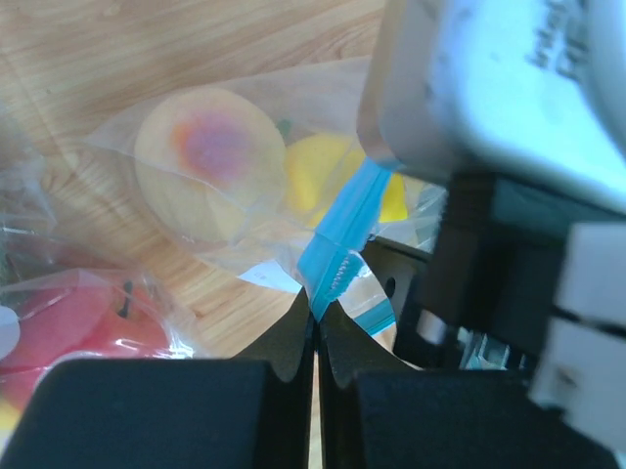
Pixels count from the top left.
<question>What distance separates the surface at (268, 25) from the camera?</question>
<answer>The surface at (268, 25) sits about 0.240 metres away.</answer>
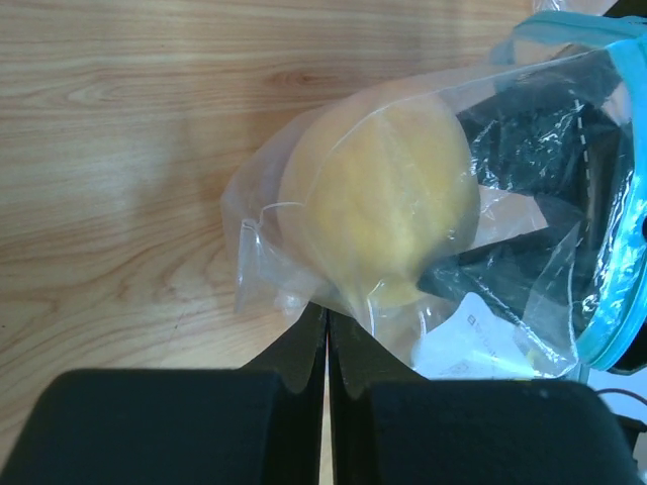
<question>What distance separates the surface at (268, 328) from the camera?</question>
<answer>The surface at (268, 328) sits about 0.190 metres away.</answer>
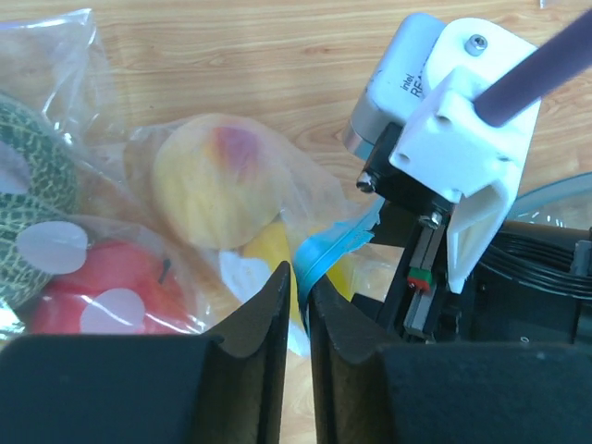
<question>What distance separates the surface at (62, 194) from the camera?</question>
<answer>The surface at (62, 194) sits about 0.158 metres away.</answer>
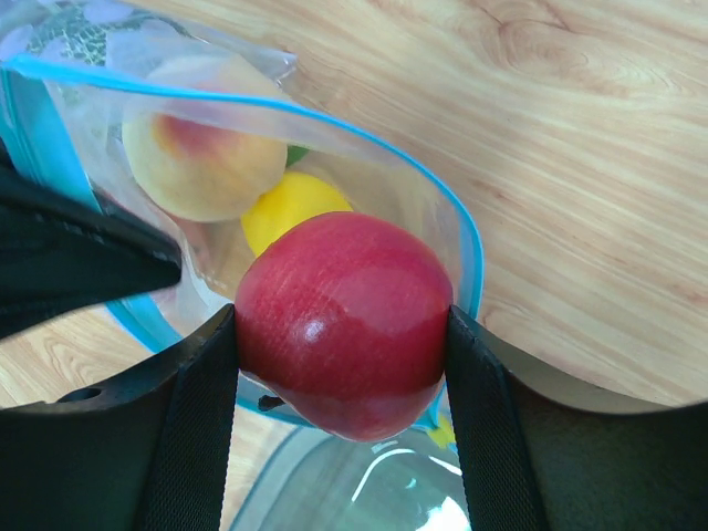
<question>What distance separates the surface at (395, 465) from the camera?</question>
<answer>The surface at (395, 465) sits about 0.276 metres away.</answer>
